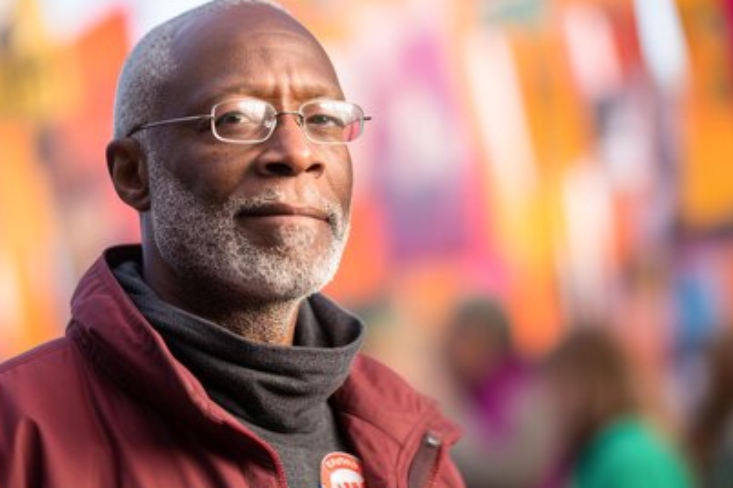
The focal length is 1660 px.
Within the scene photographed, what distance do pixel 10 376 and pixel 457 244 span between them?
4299 mm

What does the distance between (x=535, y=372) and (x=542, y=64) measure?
1133mm

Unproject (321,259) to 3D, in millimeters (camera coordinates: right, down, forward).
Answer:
(-53, 18, 1931)

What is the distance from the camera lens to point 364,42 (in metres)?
6.07

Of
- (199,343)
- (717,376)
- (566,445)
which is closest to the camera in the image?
(199,343)

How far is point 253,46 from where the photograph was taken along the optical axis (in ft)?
6.40

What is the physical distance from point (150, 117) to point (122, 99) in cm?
8

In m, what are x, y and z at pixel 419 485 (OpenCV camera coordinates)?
(0.06, 0.29, 2.02)

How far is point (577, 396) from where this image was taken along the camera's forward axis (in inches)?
174

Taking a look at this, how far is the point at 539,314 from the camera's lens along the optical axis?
6072 millimetres

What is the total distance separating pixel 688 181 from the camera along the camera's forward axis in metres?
6.20

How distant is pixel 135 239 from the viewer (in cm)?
616

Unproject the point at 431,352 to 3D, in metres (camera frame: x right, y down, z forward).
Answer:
(0.24, 0.39, 5.99)

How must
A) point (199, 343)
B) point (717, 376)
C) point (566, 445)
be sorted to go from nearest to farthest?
1. point (199, 343)
2. point (566, 445)
3. point (717, 376)

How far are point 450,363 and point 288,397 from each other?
4.11 metres

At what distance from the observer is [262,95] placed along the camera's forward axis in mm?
1937

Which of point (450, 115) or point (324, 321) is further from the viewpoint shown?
point (450, 115)

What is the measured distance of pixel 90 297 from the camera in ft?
6.26

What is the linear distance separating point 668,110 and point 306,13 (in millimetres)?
1386

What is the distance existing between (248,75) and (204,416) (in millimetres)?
413

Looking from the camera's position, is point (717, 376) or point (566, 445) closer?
point (566, 445)

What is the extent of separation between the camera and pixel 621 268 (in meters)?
6.11

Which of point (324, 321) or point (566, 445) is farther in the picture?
point (566, 445)
